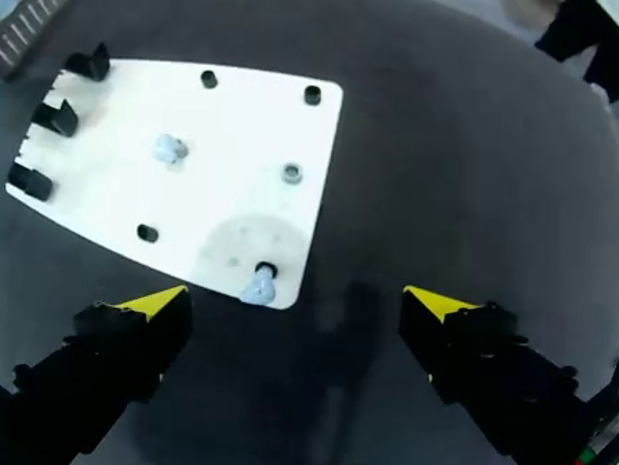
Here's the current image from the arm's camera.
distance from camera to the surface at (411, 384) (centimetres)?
16.5 cm
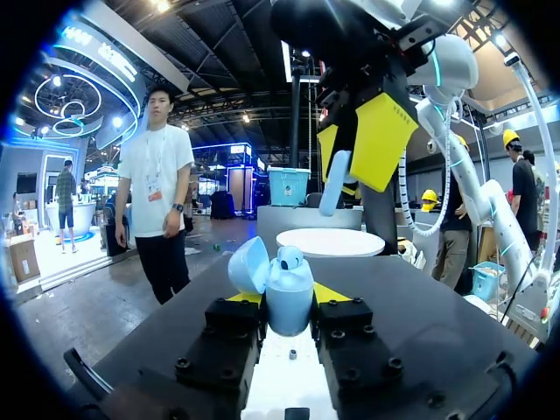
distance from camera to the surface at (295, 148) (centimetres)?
284.8 cm
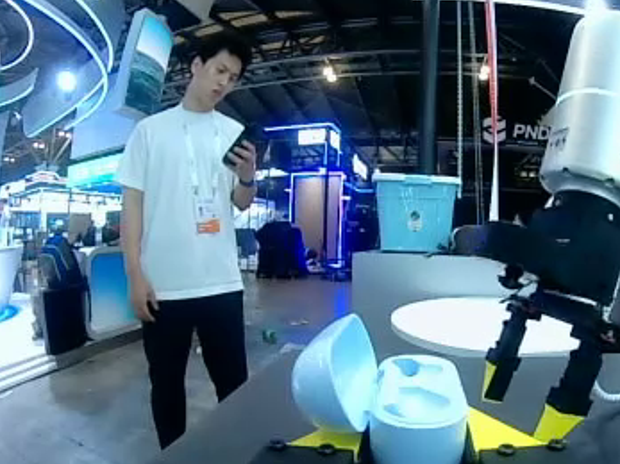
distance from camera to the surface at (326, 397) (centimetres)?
8.9 cm
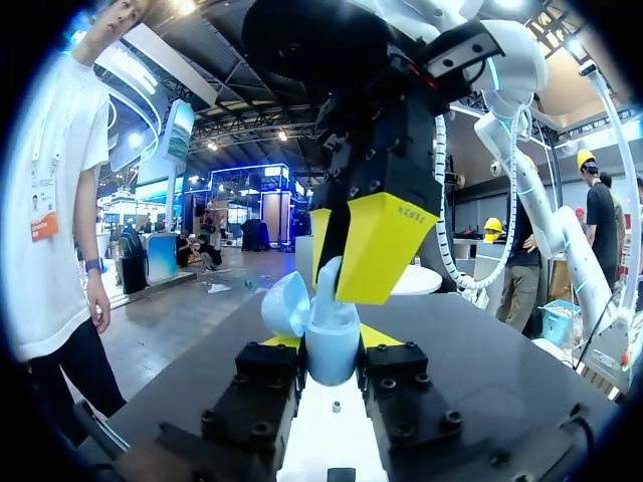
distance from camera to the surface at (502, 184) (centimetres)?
286.2 cm
